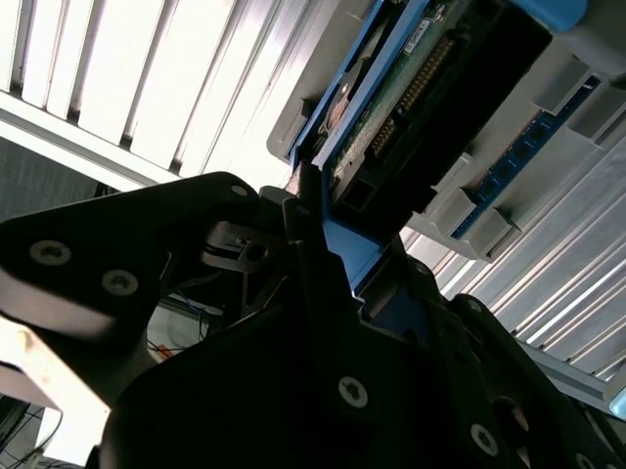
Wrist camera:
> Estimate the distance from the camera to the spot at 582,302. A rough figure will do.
About 14 in
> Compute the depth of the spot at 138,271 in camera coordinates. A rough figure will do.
About 3 in
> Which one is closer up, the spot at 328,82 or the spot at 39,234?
The spot at 39,234
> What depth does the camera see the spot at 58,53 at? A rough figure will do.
About 10 in
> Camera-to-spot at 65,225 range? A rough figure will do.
About 3 in
